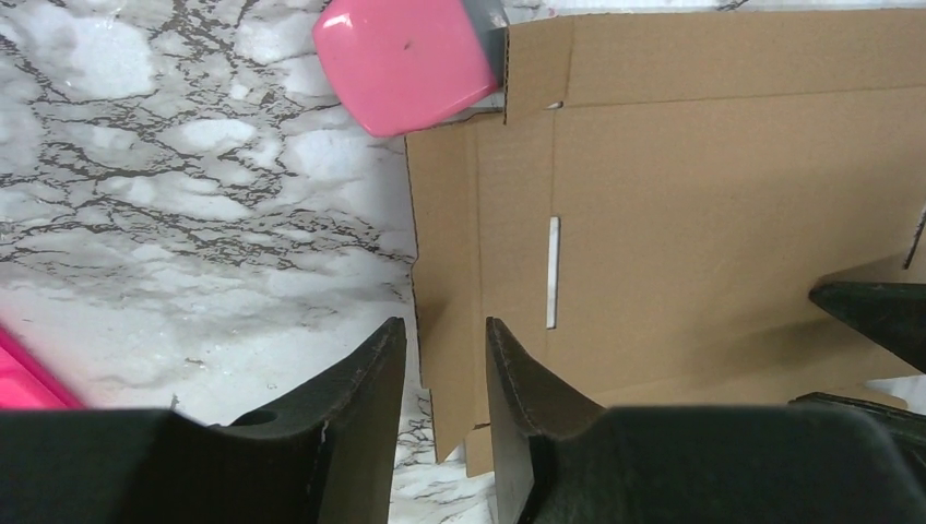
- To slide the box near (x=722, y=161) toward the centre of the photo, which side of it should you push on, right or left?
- right
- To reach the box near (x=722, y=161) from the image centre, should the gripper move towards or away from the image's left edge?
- away from
